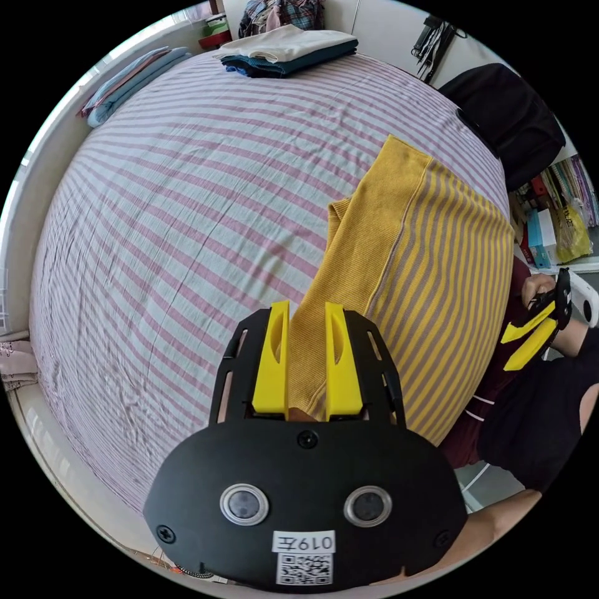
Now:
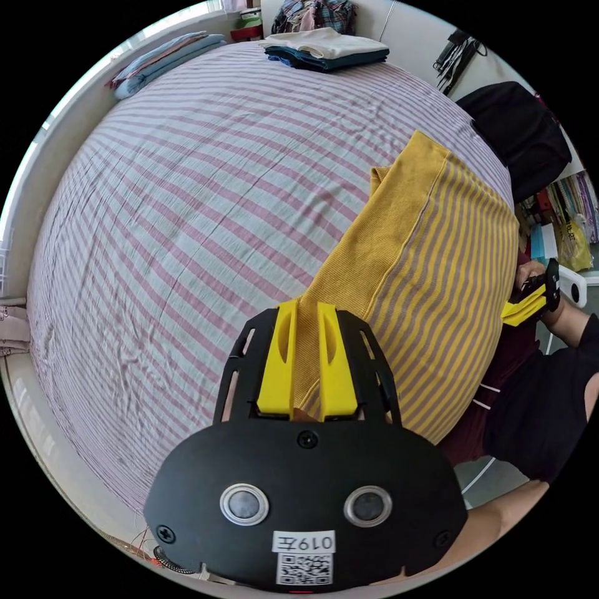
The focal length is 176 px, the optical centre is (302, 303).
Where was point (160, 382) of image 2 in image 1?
[159, 422]
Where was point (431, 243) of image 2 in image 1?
[400, 289]
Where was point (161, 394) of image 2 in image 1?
[161, 430]
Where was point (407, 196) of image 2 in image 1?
[371, 234]
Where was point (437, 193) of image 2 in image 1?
[413, 217]
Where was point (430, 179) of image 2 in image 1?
[404, 201]
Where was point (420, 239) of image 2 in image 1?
[387, 287]
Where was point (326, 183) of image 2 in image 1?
[275, 233]
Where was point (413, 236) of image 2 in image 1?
[377, 286]
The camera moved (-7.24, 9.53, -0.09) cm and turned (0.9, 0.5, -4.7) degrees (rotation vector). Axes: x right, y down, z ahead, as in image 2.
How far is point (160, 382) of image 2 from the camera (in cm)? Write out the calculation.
Match in image 1: (159, 422)
Lens distortion: too large to triangulate
Estimated depth ≈ 25.9 cm
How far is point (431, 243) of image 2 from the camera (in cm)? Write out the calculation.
Match in image 1: (400, 289)
Lens distortion: too large to triangulate
Estimated depth ≈ 24.0 cm
